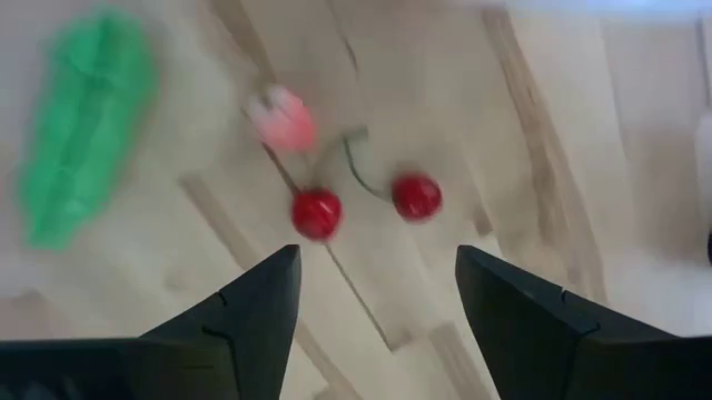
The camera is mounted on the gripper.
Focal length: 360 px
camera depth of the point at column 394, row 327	8.8in.
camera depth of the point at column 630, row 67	7.6in.
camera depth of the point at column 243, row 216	7.2in.
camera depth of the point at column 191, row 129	6.5in.
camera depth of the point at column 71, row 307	7.2in.
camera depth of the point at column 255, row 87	6.5in.
